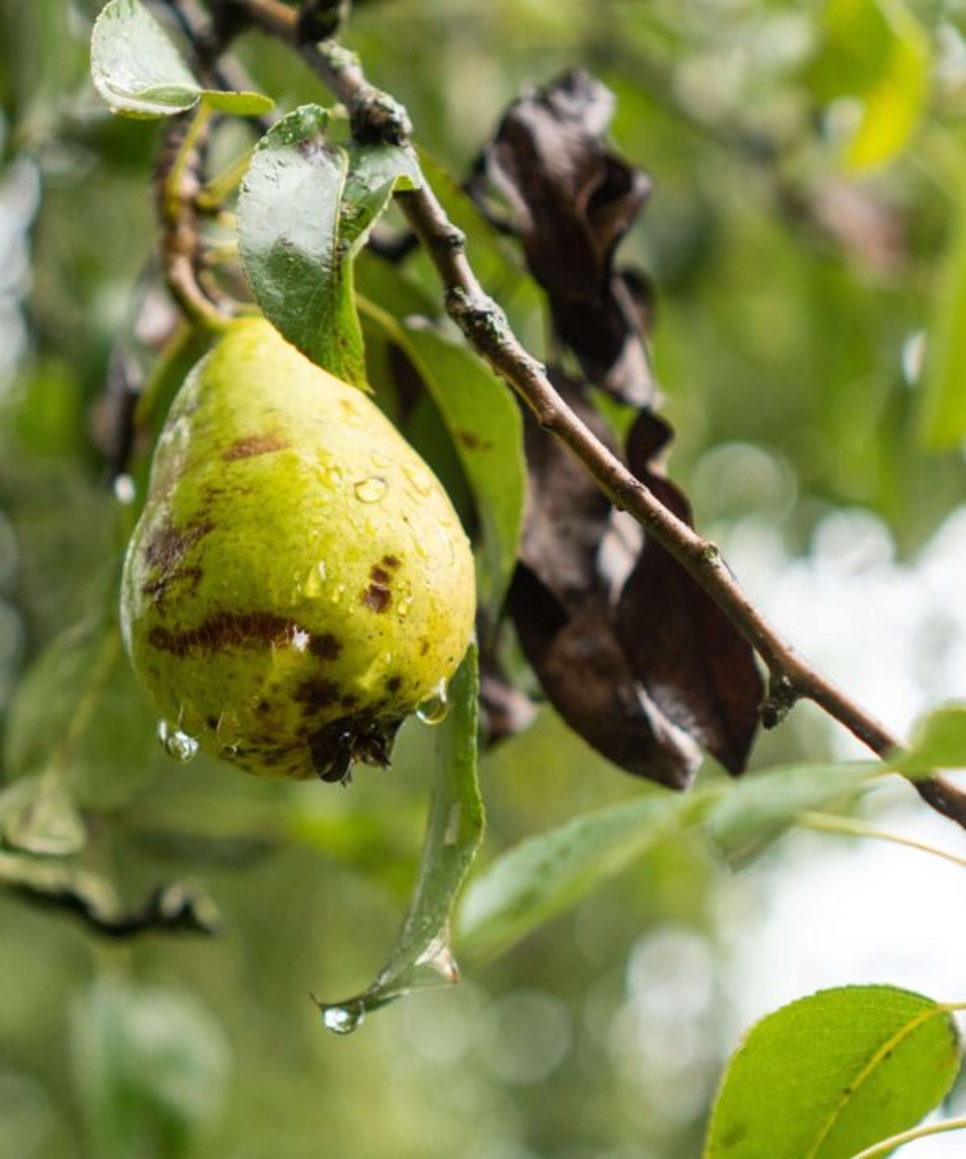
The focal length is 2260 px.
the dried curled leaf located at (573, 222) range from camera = 44.0 centimeters.
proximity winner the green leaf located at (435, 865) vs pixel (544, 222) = The green leaf located at (435, 865).
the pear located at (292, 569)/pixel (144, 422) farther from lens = Pixel (144, 422).
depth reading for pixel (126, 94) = 36.0 centimeters.
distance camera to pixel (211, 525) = 35.3 centimeters.
